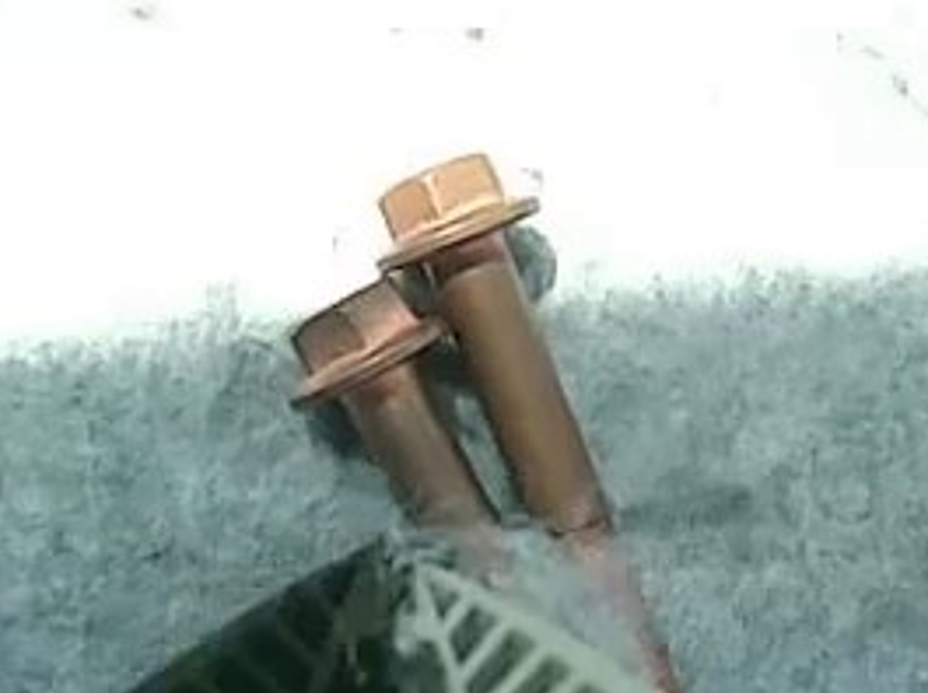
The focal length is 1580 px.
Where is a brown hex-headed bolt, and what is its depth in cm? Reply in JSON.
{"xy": [362, 344], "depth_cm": 18.0}
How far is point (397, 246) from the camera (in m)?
0.179
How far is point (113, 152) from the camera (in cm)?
19.2
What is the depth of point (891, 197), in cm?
20.6
